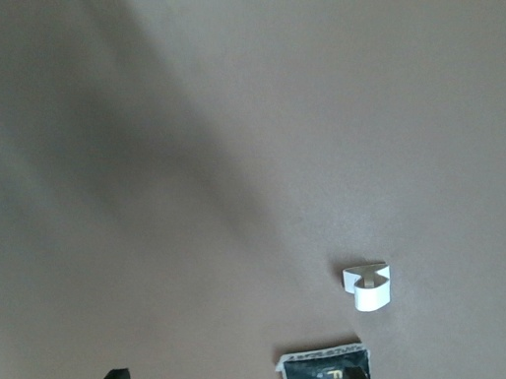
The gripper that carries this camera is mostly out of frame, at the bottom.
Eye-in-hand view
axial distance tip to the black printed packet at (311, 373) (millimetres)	149
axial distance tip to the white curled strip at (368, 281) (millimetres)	135
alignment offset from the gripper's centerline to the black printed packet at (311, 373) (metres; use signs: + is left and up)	-0.054, -0.073
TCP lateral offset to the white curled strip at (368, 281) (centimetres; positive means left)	-9.5
